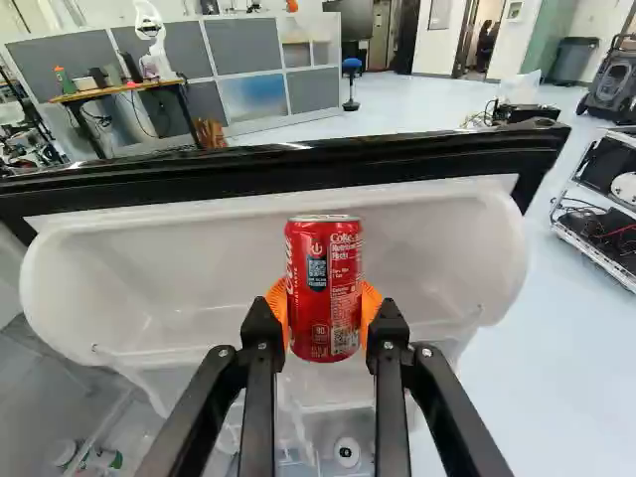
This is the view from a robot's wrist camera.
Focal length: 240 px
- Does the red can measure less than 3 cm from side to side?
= no
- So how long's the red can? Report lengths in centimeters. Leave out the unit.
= 10.3
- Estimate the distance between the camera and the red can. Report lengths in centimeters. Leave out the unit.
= 15.5
